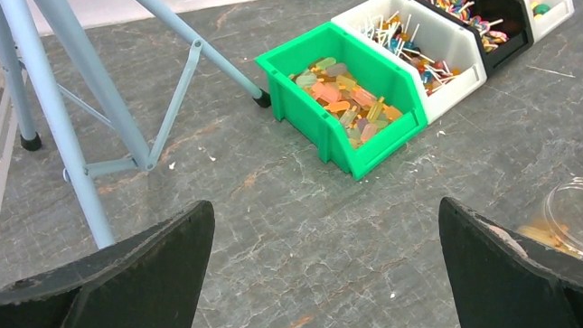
[request] How far is the white bin at (x=444, y=40) in front of your fingers, counting only the gripper's forward direction?
A: 204 mm
B: 374 mm
C: 61 mm
D: 111 mm
[reply] B
[request] Which side of the fingers is the white bin at (x=444, y=40) on, and how far over?
A: right by 158 mm
B: left by 158 mm
[reply] A
[request] Please say whether the green bin at (x=383, y=78) lies to the right of the robot's hand.
A: No
B: Yes
[reply] B
[request] How far forward, along the gripper's axis, is the green bin at (x=383, y=78) from the tips of the jaws?
A: 295 mm
B: 123 mm
C: 191 mm
D: 456 mm
[reply] A
